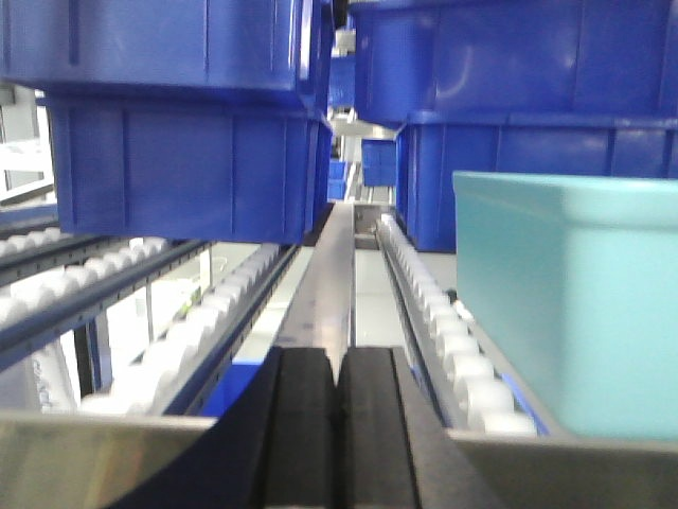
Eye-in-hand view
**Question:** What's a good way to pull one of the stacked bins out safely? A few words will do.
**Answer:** Unstack from the top, gripping firmly.

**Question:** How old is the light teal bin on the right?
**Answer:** Can't tell from the photo.

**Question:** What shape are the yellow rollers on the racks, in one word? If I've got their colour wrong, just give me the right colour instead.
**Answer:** White

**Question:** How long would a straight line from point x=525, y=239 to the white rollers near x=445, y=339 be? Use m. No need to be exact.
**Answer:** As the crow flies, point x=525, y=239 to the white rollers near x=445, y=339 is 0.09 meters.

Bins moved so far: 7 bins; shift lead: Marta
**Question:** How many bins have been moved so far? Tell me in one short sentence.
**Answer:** So far, 7 bins have been moved.

